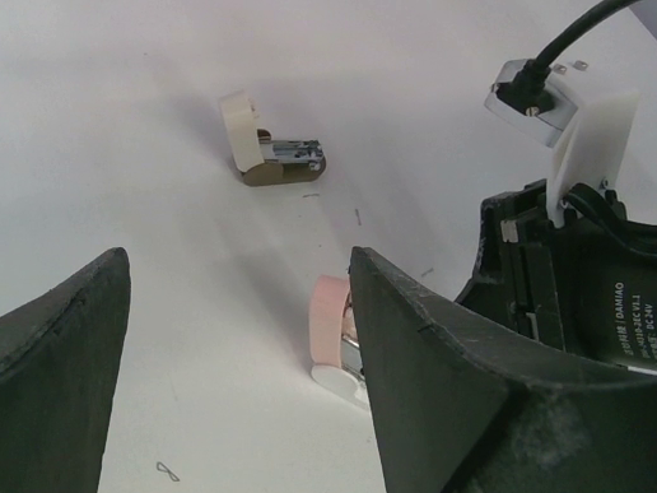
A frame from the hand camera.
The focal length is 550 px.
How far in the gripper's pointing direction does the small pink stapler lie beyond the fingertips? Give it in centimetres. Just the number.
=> 3
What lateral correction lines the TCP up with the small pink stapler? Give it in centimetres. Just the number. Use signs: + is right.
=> 4
